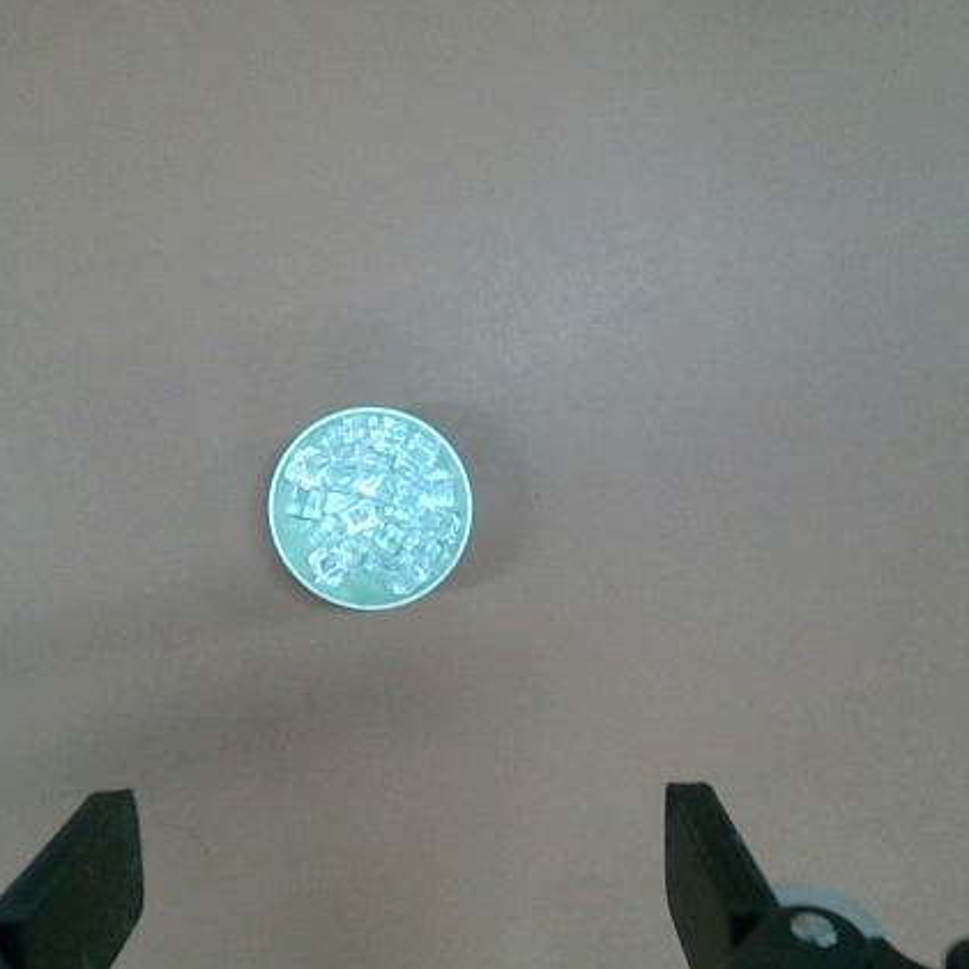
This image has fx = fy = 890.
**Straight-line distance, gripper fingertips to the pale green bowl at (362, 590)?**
About 450 millimetres

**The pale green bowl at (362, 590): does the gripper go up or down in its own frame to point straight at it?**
Down

